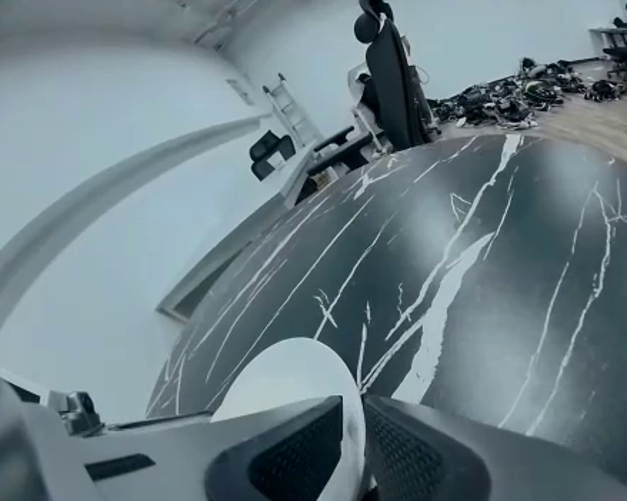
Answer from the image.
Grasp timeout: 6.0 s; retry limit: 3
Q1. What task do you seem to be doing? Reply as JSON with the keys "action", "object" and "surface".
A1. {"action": "gripping or handling", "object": "white, rounded, plate-like item", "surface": "dark table with white veins"}

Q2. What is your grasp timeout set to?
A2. 6.0 s

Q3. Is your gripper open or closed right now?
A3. Mostly closed

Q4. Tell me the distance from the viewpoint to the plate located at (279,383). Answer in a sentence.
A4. The camera is 5.6 inches from the plate located at (279,383).

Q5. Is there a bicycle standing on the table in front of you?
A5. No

